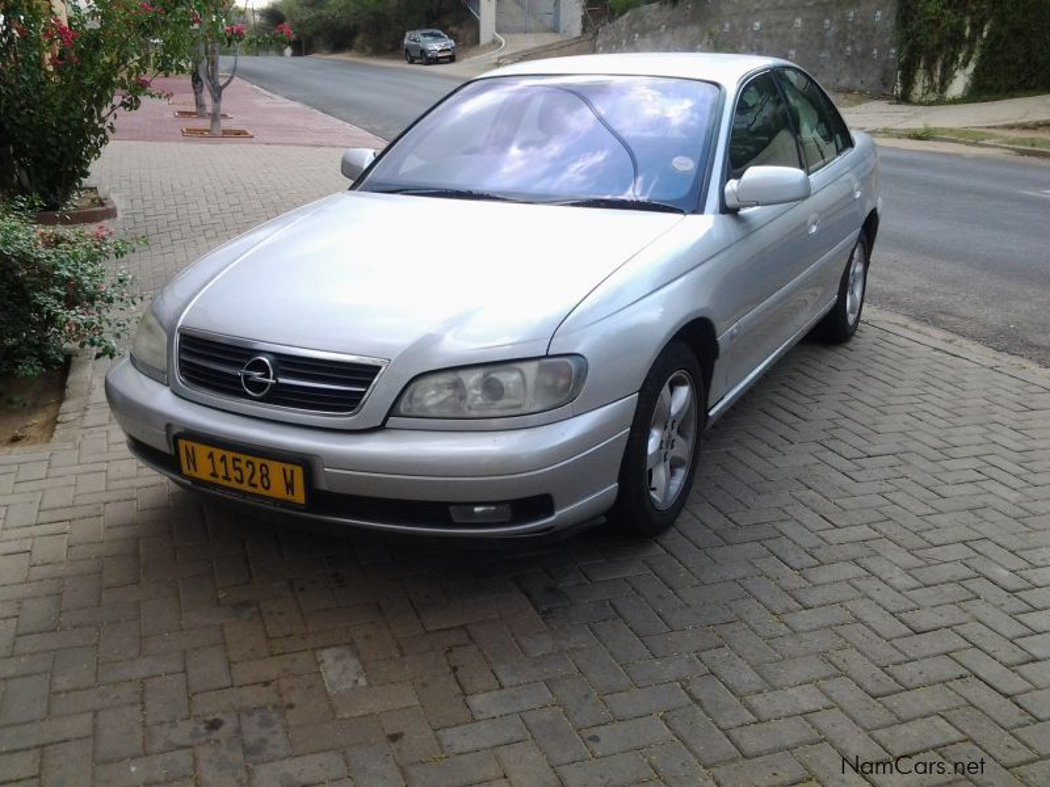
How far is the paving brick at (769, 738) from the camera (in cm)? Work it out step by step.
Edges: (736, 744), (814, 729)
True span ≈ 21.6 cm
Apparent span = sqrt((814 - 736)^2 + (744 - 729)^2) = 79 px
Focal length ≈ 1000 px
Distance = focal length * true span / apparent span = 1000 * 21.6 / 79 = 273.4 cm
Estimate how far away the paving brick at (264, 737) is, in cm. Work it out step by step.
Edges: (258, 707), (267, 760)
True span ≈ 14.2 cm
Apparent span = sqrt((267 - 258)^2 + (760 - 707)^2) = 54 px
Distance = focal length * true span / apparent span = 1000 * 14.2 / 54 = 263.0 cm
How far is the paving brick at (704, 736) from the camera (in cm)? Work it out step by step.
Edges: (678, 710), (726, 762)
True span ≈ 19.3 cm
Apparent span = sqrt((726 - 678)^2 + (762 - 710)^2) = 71 px
Distance = focal length * true span / apparent span = 1000 * 19.3 / 71 = 271.8 cm
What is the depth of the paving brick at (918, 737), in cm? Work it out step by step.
Edges: (882, 745), (954, 726)
True span ≈ 20.1 cm
Apparent span = sqrt((954 - 882)^2 + (745 - 726)^2) = 74 px
Distance = focal length * true span / apparent span = 1000 * 20.1 / 74 = 271.6 cm
